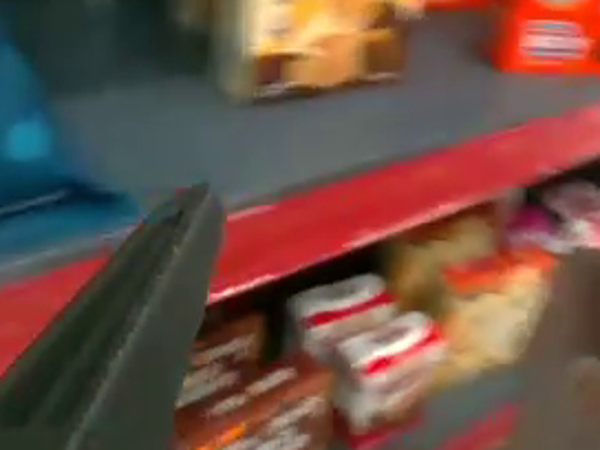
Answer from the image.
**I'd like the distance from the camera to the spot at pixel 215,402.
A. 27.3 in B. 15.6 in**
A.

**Which one's further back, the spot at pixel 389,358 or the spot at pixel 378,166?
A. the spot at pixel 378,166 B. the spot at pixel 389,358**
B.

**Estimate the extra distance from the camera to the spot at pixel 440,241 compared with the spot at pixel 45,78.
A. 28.8 in B. 14.9 in**
B.

**Find the difference in distance from the camera, the spot at pixel 290,395 versus the spot at pixel 256,186.
A. 11.1 in B. 21.0 in**
A.

**Not the pixel distance, the real one: how far is the spot at pixel 378,166 from the spot at pixel 440,241?
A. 26.7 in B. 41.7 in C. 17.1 in**
C.

